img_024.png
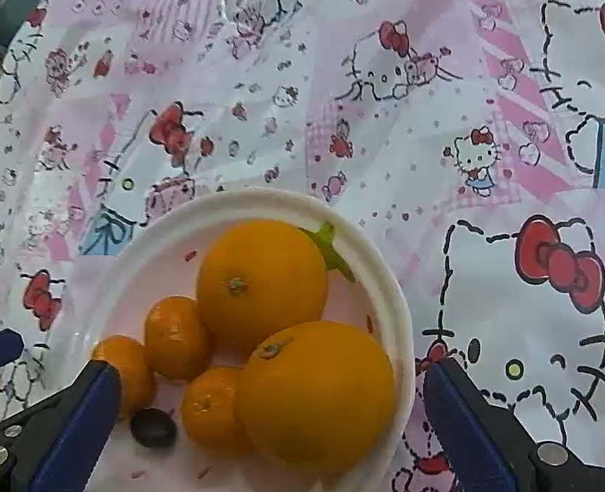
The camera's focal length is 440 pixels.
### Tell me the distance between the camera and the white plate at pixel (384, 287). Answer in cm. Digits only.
19.2

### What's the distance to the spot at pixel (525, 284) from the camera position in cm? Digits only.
16.5

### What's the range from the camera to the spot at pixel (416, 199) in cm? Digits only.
21.2

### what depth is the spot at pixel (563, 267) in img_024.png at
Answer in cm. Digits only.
16.0

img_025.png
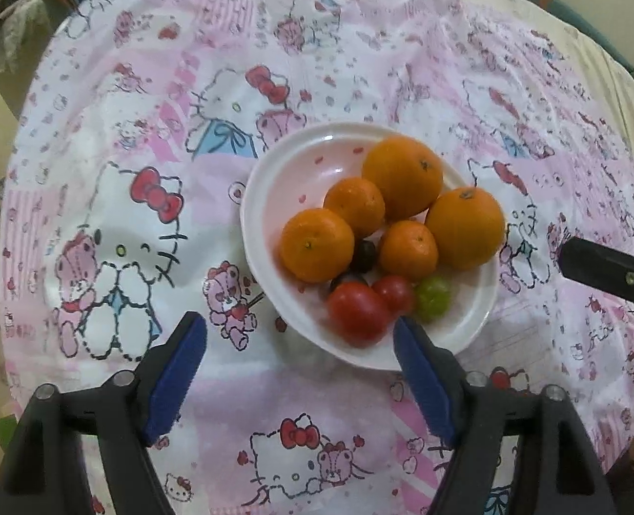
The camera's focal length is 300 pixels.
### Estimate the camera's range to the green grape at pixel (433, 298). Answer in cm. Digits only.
18.5

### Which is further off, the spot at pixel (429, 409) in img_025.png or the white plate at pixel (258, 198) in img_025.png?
white plate at pixel (258, 198) in img_025.png

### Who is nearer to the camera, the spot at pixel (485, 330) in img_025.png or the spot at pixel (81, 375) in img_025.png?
spot at pixel (81, 375) in img_025.png

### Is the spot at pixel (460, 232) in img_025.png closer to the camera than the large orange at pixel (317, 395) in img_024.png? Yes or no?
No

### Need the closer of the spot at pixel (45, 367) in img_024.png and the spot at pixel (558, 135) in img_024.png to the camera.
spot at pixel (558, 135) in img_024.png

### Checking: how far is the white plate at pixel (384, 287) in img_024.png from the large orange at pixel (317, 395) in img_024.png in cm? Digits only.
6.2

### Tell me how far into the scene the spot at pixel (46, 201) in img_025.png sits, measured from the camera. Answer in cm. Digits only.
18.0

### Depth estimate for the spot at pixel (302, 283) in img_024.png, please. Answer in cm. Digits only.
19.2

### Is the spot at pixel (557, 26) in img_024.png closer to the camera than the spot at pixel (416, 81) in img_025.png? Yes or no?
Yes

